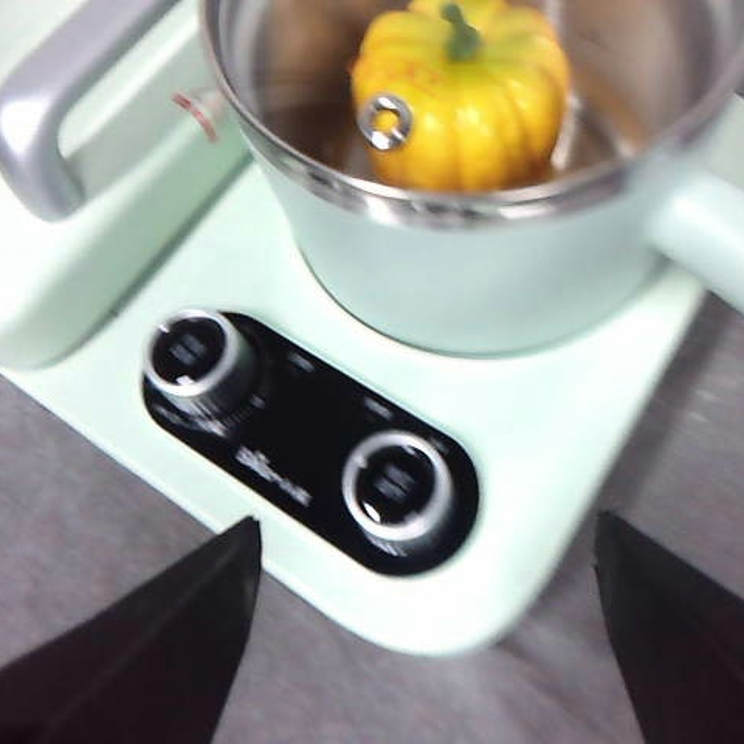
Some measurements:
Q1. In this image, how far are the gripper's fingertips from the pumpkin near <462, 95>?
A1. About 15.7 cm straight-line.

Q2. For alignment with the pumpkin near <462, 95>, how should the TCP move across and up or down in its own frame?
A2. Shift 1.1 cm to the right and 7.3 cm up.

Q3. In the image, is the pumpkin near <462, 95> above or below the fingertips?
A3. In the image, the pumpkin near <462, 95> is above the fingertips.

